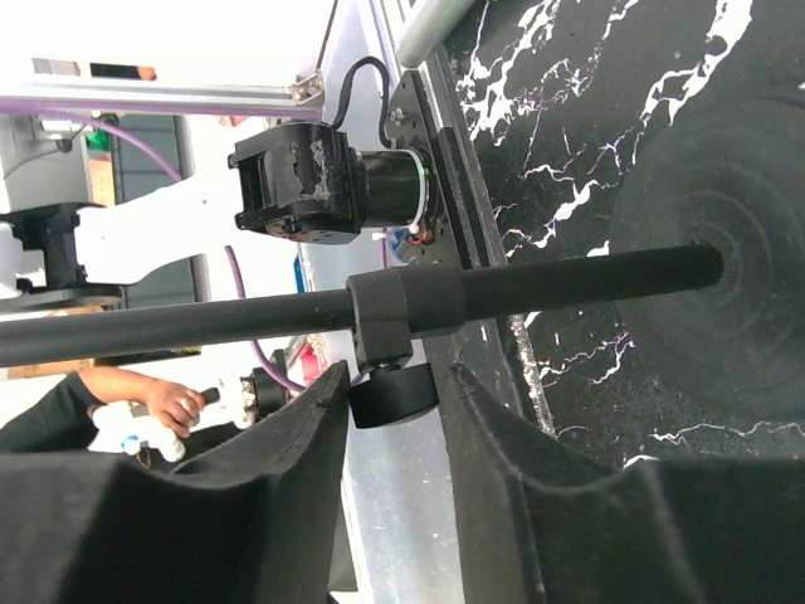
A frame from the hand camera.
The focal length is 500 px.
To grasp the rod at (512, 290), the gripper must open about 1.4 cm.
